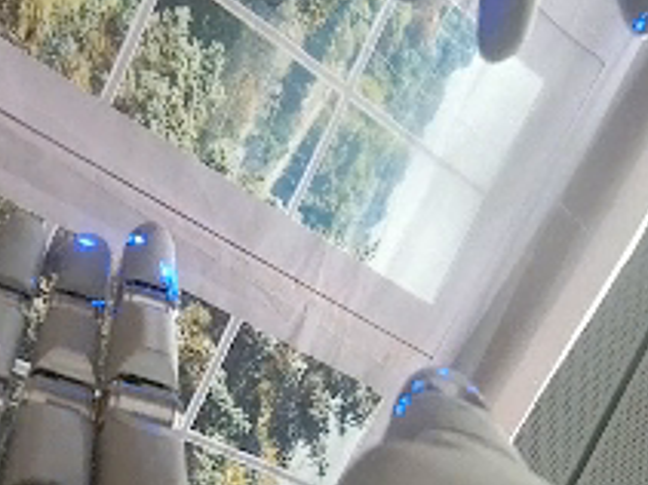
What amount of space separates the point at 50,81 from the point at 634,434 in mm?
1290

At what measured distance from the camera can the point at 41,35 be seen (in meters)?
0.511

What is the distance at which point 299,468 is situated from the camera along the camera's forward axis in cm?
71.0

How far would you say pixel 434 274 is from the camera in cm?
75.8

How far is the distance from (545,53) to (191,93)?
0.375m

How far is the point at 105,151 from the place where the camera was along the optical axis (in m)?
0.550

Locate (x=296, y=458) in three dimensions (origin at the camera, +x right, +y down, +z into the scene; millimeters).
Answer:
(-32, 208, 706)

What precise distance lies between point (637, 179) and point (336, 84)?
0.372 metres

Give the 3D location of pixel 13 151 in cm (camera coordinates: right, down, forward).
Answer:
(-24.3, -6.7, 50.9)

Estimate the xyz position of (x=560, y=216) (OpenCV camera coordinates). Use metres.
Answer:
(0.235, -0.019, 0.823)

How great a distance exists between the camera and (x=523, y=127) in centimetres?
78.3

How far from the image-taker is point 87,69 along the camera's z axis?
1.752ft

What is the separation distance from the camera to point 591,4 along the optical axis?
799mm

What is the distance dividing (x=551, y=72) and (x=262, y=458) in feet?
1.508

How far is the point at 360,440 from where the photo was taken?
0.745 metres

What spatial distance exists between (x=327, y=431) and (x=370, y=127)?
28.3cm

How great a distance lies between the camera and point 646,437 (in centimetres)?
142.9
